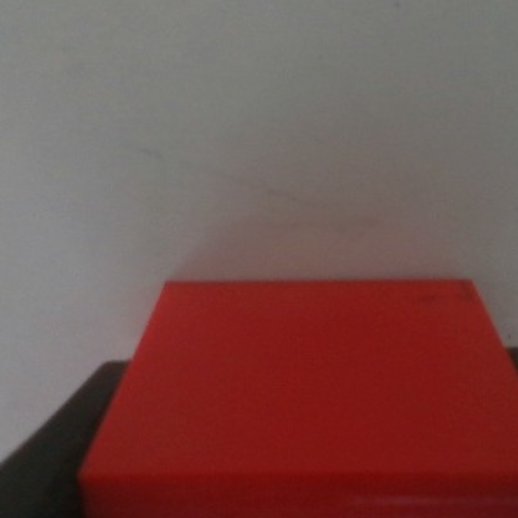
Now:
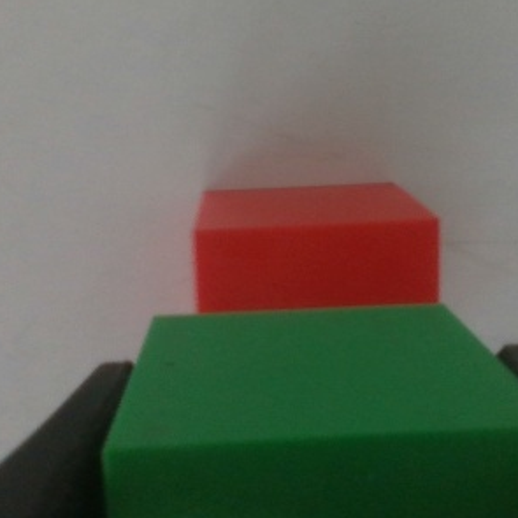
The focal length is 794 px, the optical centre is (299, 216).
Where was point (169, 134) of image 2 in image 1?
[99, 196]
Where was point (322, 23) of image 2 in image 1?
[347, 7]
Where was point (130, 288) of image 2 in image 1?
hidden
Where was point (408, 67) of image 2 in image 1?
[492, 77]
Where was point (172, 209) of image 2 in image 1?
[112, 311]
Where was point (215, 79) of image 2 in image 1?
[169, 107]
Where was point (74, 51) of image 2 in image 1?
out of view
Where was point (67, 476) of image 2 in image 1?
on the gripper
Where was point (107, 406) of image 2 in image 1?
on the gripper
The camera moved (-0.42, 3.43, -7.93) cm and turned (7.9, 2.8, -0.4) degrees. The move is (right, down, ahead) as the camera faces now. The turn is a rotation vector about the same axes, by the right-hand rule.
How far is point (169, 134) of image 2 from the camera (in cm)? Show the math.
In image 1: (99, 196)
Lens distortion: small
With the camera's turn undone = (99, 196) rotated by (-7.9, -2.8, 0.4) degrees = (56, 305)
Parallax in y = 305 - 134 = 171 px
Pixels from centre = 305 - 216 = 89 px
Depth = (focal length · move down - pixels from centre · move ahead) / parallax = (794 · 3.43 - 89 · (-7.93)) / 171 = (2723.42 - (-705.77)) / 171 = 3429.19 / 171 = 20.1 cm
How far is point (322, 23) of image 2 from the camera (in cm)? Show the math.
In image 1: (347, 7)
Lens distortion: small
With the camera's turn undone = (347, 7) rotated by (-7.9, -2.8, 0.4) degrees = (308, 121)
Parallax in y = 121 - 23 = 98 px
Pixels from centre = 121 - 216 = -95 px
Depth = (focal length · move down - pixels from centre · move ahead) / parallax = (794 · 3.43 - (-95) · (-7.93)) / 98 = (2723.42 - 753.35) / 98 = 1970.07 / 98 = 20.1 cm
